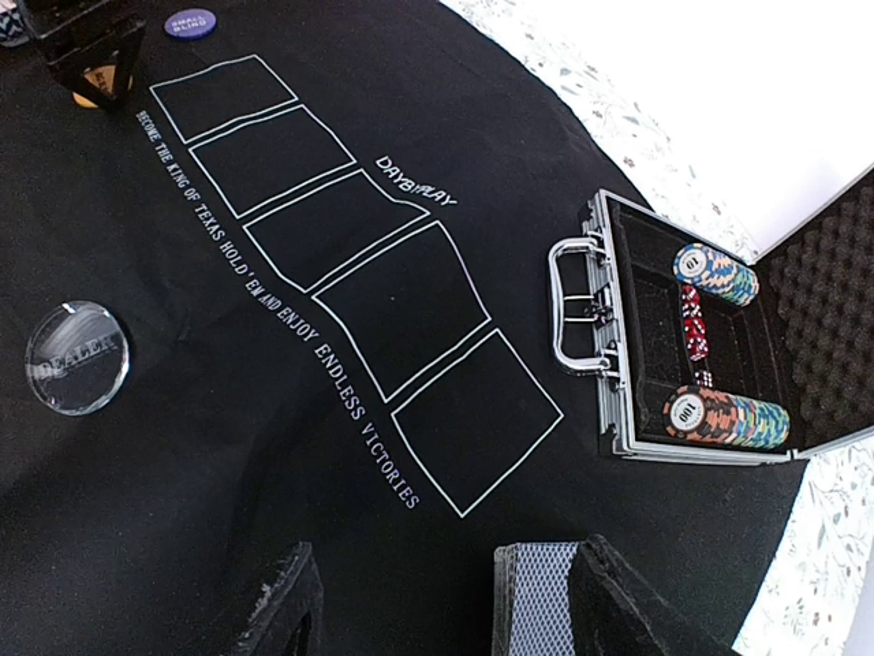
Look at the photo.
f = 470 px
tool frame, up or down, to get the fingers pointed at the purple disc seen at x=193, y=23 Move the gripper up.
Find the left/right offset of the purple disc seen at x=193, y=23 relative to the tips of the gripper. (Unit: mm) About 215 mm left, I think.
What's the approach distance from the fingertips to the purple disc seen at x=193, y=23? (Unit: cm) It's 32.8 cm.
